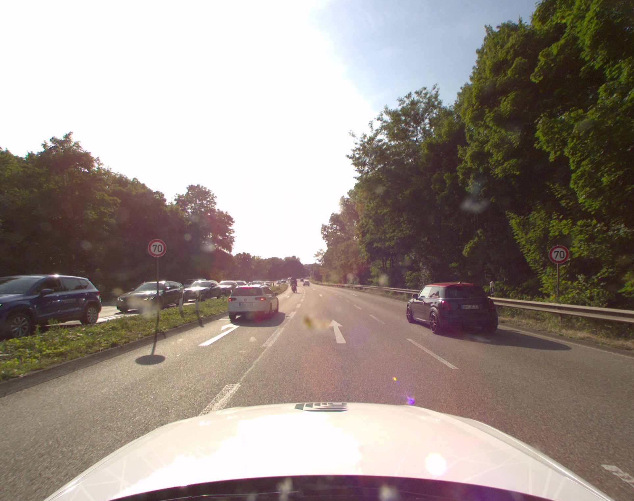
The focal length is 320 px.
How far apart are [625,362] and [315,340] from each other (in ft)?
20.3

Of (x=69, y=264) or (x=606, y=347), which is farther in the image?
(x=69, y=264)

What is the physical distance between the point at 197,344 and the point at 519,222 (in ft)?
46.9

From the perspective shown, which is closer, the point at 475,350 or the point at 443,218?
the point at 475,350

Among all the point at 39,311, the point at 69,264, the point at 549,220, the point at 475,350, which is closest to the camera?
the point at 475,350

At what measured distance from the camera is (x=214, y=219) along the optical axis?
64.9m

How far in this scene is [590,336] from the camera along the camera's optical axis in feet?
25.3

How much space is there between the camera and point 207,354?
22.4 ft

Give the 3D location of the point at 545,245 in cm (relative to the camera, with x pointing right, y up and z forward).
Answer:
(946, 15, 1333)

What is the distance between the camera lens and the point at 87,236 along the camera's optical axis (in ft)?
97.0

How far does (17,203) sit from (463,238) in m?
34.1

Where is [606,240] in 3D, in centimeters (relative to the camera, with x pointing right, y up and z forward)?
(961, 29, 1072)

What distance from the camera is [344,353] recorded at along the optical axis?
258 inches

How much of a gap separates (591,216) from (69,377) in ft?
52.7

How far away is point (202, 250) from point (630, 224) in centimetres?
5938

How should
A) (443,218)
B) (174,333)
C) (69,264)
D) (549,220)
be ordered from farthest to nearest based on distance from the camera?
(69,264)
(443,218)
(549,220)
(174,333)

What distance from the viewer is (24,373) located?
4967 mm

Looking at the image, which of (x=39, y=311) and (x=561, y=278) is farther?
(x=561, y=278)

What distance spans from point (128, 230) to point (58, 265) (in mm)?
12456

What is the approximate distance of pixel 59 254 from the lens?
29771mm

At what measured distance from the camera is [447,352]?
652cm

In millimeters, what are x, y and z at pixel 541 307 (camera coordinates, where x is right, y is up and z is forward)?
(7245, -1841, 10199)

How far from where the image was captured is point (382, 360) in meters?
5.99
